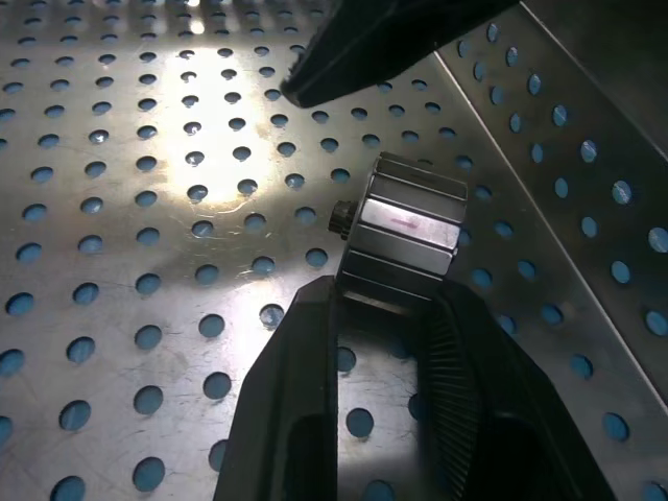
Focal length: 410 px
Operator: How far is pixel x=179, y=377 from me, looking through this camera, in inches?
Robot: Approximately 3.6 in.
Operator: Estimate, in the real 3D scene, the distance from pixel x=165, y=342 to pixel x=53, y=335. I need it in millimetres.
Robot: Just about 26 mm.
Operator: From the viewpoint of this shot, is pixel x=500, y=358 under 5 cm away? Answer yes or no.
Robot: no
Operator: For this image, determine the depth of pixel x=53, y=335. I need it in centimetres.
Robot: I'd estimate 9.3 cm.
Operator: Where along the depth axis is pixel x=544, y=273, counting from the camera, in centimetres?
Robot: Around 11.6 cm.
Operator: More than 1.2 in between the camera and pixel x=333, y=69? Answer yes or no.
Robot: yes
